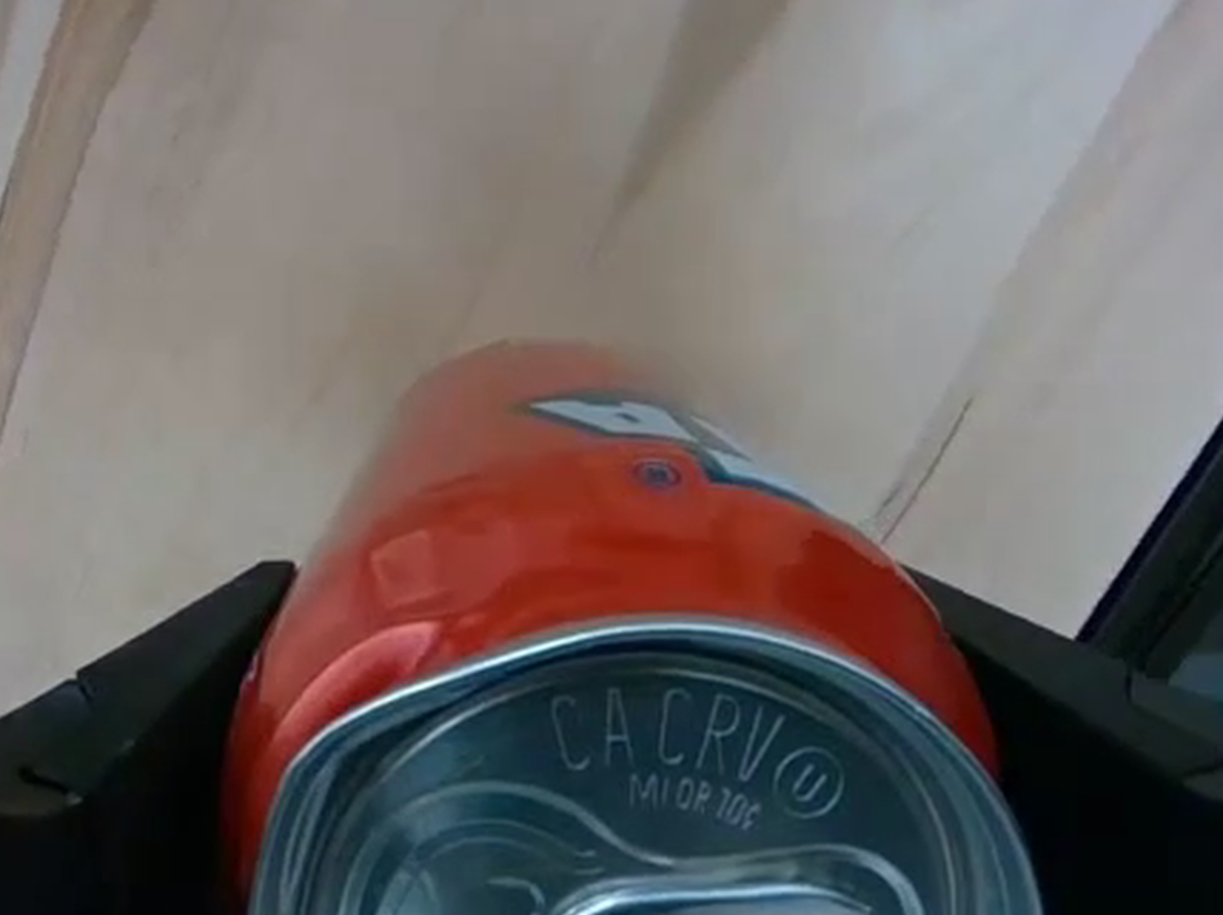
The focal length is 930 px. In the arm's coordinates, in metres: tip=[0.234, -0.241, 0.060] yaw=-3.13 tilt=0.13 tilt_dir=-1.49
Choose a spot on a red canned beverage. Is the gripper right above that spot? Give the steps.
Red canned beverage: pixel (614, 728)
Spot straight below the gripper: (575, 607)
Offset right in the picture ≈ -0.001 m
Offset up in the picture ≈ 0.011 m, ignoring height (the point only appears below the landing spot because of the viewpoint)
Picture right, in the arm's axes = (cos(yaw), sin(yaw)) = (cos(-3.13), sin(-3.13)) = (-1.000, -0.012)
Picture up, in the arm's axes = (-sin(yaw), cos(yaw)) = (0.012, -1.000)
Move = offset right * picture right + offset up * picture up = -0.001 * (-1.000, -0.012) + 0.011 * (0.012, -1.000) = (0.001, -0.011) m
Goal = tip + move = (0.234, -0.241) + (0.001, -0.011) = (0.235, -0.252) m
Distance to move = sqrt(0.001^2 + (-0.011)^2) = 0.011 m
Lined up (within 0.02 m)? 0.011 < 0.02, so yes
